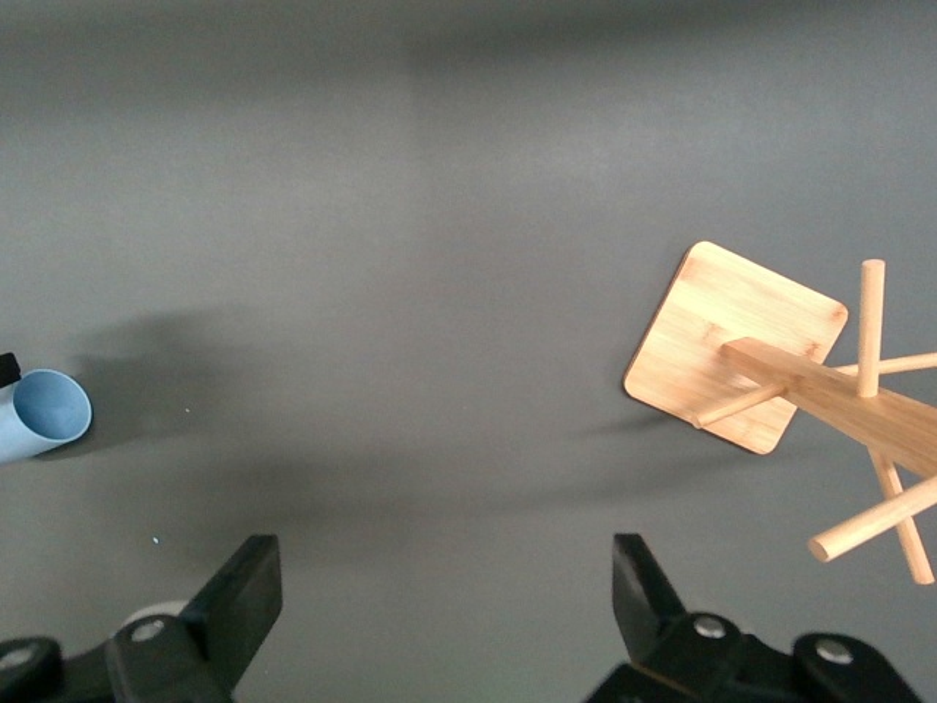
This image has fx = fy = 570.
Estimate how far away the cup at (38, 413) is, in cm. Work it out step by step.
True size ≈ 7.5 cm
Edges: (25, 374), (50, 448)
Size in pixels = √((50 - 25)² + (448 - 374)²) = 78 px
Distance = focal length · true size / size in pixels = 570 · 7.5 / 78 = 54.8 cm
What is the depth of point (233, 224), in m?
0.564
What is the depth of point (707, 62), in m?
0.510
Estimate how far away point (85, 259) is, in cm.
58.1
